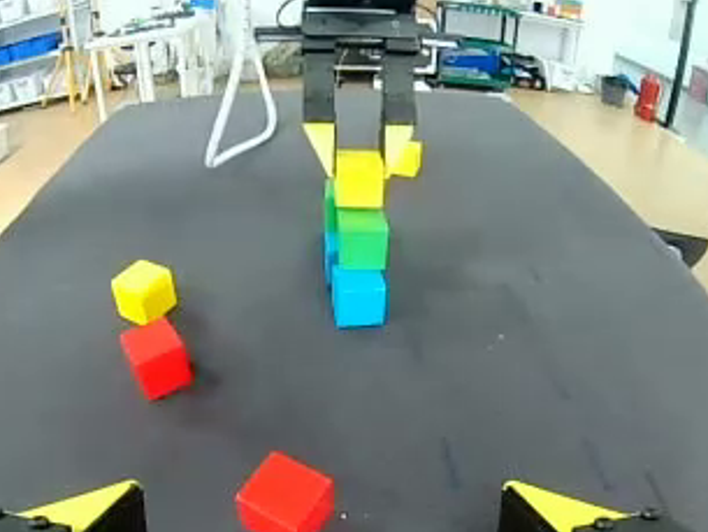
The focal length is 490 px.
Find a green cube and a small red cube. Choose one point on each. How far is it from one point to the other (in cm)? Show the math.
Green cube: at (363, 231), depth ~ 29.5 cm
Small red cube: at (156, 356), depth ~ 25.1 cm
Gap in the image plane ~ 13.4 cm
Depth gap = 29.5 - 25.1 = 4.4 cm
Total distance = sqrt(gap in the image plane**2 + depth gap**2) = sqrt(13.4**2 + 4.4**2) = 14.1 cm
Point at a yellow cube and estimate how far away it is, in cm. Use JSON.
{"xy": [147, 286], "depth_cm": 29.9}
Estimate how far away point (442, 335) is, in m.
0.31
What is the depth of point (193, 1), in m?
3.03
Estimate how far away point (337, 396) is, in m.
0.27
